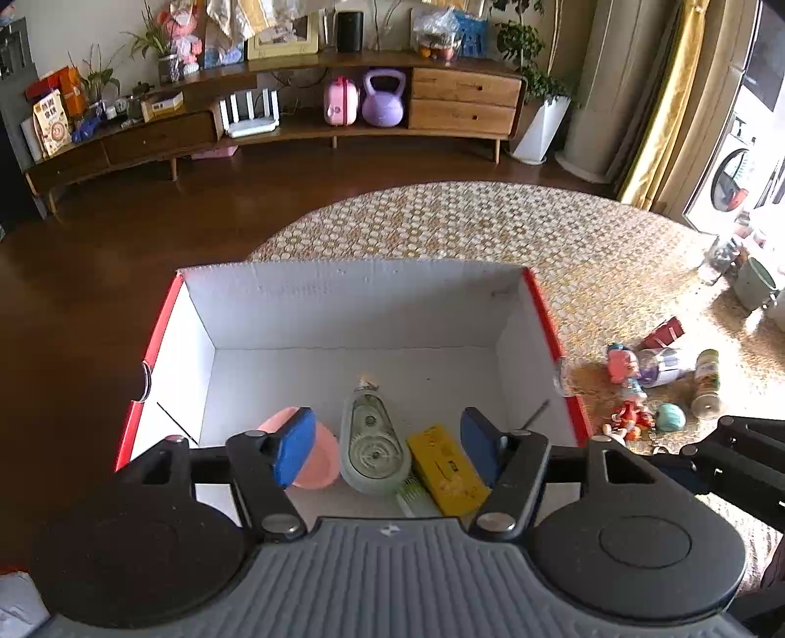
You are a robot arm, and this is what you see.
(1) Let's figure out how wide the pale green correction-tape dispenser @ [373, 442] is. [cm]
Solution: Approximately 4 centimetres.
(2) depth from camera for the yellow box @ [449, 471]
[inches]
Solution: Roughly 10 inches.
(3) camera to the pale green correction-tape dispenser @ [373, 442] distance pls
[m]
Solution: Depth: 0.26 metres.
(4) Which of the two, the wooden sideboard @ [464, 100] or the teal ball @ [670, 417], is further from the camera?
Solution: Farther: the wooden sideboard
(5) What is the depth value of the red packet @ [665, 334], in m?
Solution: 0.34 metres from the camera.
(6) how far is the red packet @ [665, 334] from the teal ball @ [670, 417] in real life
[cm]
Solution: Straight line: 10 centimetres.
